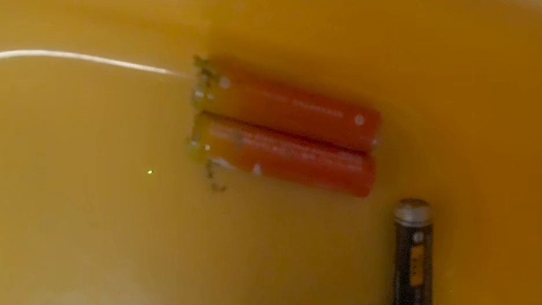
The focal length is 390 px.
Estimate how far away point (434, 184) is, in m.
0.106
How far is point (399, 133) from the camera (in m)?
0.103
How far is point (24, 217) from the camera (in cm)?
8.9
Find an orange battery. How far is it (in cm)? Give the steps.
Location: (233, 93)
Edge pixels: (197, 81), (378, 129)
Size in pixels = √((378 − 197)² + (129 − 81)²) = 187 px
Real size ≈ 4.2 cm
Distance = focal length × real size / size in pixels = 390 × 4.2 / 187 = 8.8 cm
